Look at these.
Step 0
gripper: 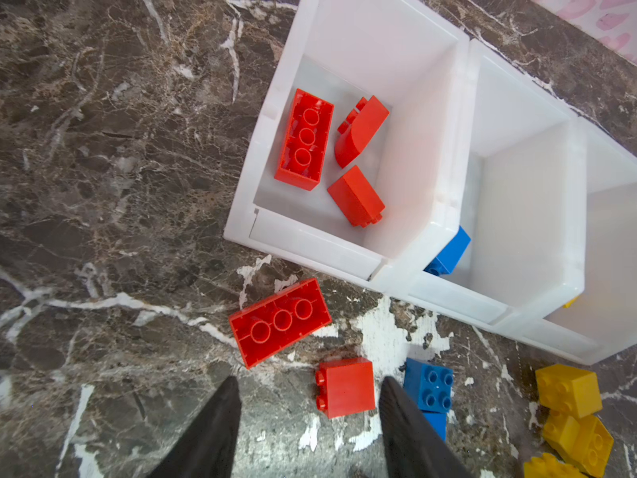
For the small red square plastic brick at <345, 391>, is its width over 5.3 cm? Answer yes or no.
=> no
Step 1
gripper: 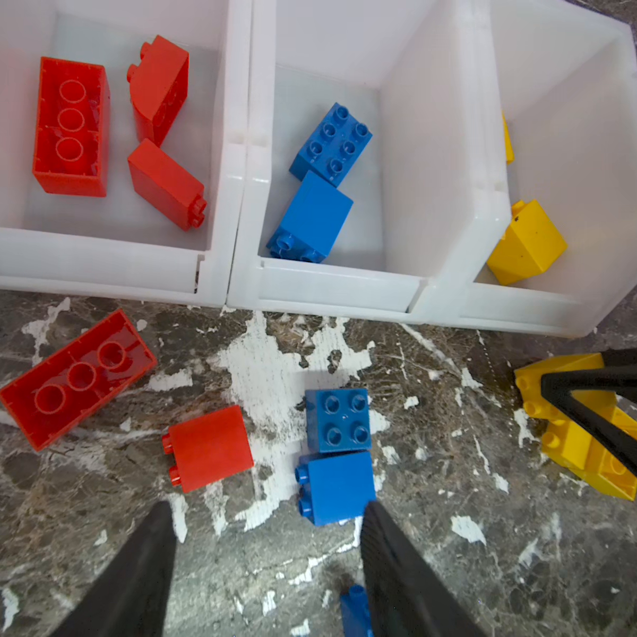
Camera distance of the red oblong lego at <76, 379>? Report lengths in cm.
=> 17.5
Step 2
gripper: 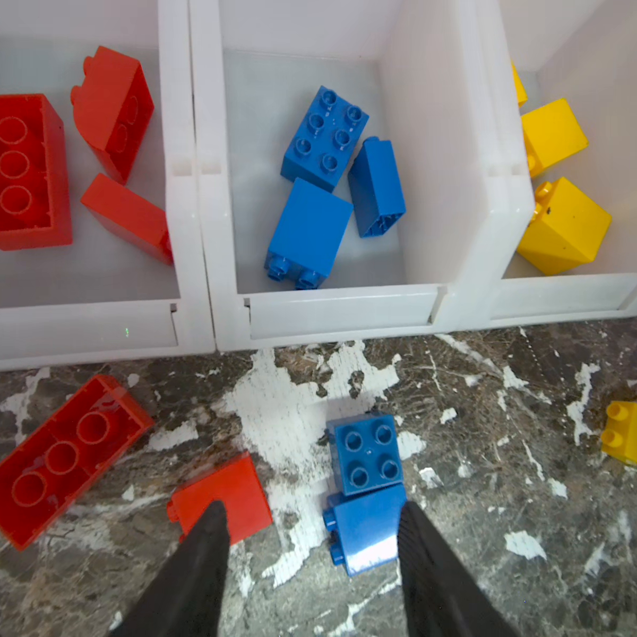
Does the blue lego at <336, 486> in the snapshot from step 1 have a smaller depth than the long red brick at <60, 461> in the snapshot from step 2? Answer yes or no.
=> no
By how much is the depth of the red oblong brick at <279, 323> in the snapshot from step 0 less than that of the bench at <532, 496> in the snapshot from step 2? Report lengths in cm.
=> 3.0
